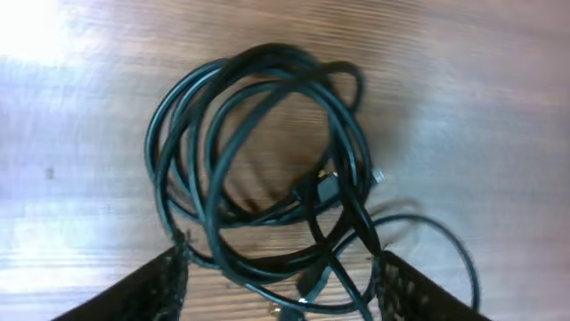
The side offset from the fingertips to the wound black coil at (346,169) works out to 4.4 centimeters to the right.
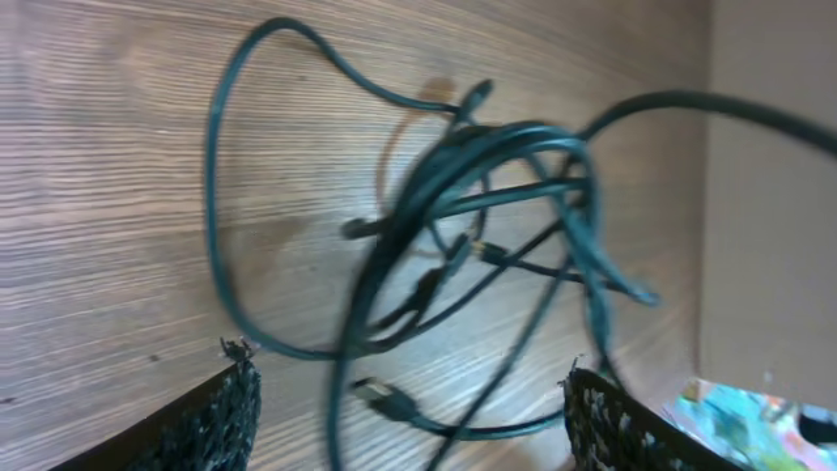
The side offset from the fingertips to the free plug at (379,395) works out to 2.8 centimeters to the left.
